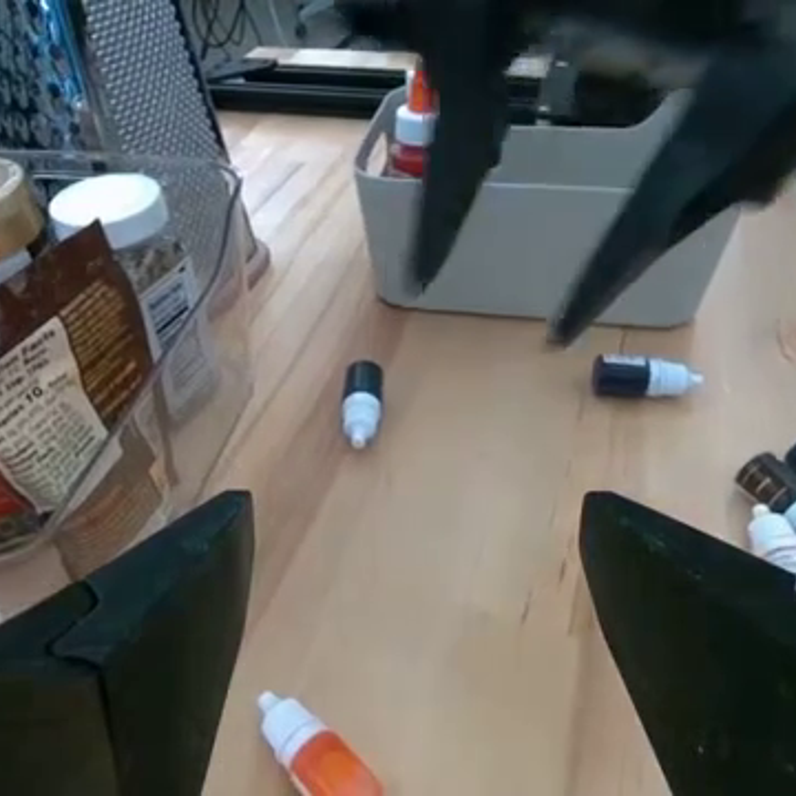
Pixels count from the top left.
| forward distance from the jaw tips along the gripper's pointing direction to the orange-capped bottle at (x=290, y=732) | 0.07 meters |
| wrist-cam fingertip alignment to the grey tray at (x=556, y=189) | right 0.08 meters / up 0.04 meters |
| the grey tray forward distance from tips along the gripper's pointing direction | 0.23 meters |
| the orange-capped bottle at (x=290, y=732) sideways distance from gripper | left 0.03 meters |
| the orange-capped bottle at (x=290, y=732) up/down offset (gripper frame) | down 0.11 meters |
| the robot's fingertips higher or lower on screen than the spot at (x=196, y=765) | higher |
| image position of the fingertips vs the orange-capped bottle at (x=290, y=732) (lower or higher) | higher |
